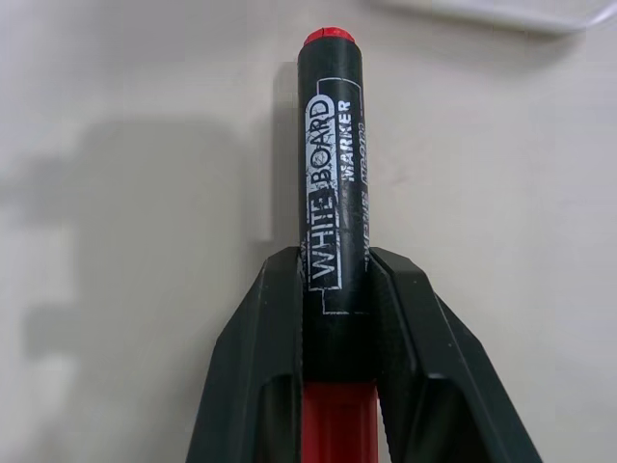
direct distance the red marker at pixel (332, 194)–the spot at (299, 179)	0.5 in
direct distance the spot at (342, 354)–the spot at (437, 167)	2.4 in
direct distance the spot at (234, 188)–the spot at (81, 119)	2.2 in
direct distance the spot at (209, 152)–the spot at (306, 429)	3.1 in
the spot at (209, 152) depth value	4.5 in
